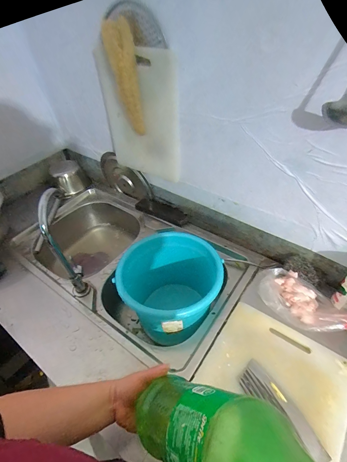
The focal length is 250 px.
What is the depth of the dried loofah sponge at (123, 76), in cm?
66.7
